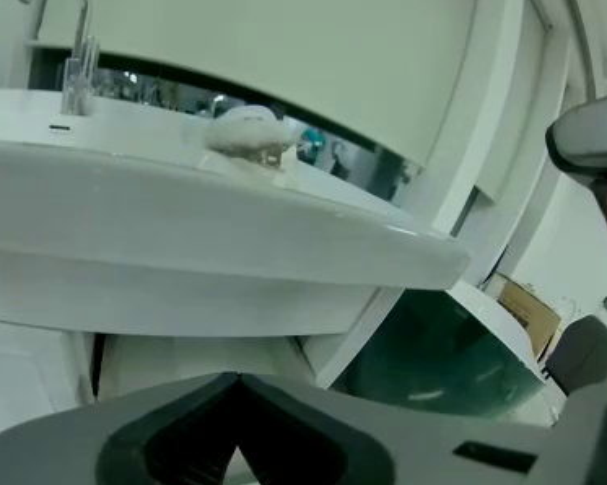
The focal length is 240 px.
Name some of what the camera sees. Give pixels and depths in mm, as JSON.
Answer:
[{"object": "white vanity", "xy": [117, 222], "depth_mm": 94}]

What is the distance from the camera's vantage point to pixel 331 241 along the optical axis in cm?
16.0

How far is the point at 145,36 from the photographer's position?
45.5 cm

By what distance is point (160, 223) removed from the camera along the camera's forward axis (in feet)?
0.341

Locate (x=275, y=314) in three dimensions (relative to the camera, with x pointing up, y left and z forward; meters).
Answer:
(-0.065, 0.023, 0.214)

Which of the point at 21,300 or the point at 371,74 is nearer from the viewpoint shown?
the point at 21,300

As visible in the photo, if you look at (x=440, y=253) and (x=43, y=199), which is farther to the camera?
(x=440, y=253)

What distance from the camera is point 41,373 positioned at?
125mm

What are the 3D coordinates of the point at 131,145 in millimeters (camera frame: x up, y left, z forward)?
(172, 280, 333)

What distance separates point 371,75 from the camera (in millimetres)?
827

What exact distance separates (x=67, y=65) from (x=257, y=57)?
519 mm

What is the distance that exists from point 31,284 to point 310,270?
0.615 feet

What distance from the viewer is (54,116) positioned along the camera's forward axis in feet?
0.895

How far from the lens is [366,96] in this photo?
2.820 feet

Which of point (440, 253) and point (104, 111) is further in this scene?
point (104, 111)

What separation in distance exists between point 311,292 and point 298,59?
77.4 cm

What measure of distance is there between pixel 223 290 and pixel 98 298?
91mm

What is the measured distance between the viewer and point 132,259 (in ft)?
0.341
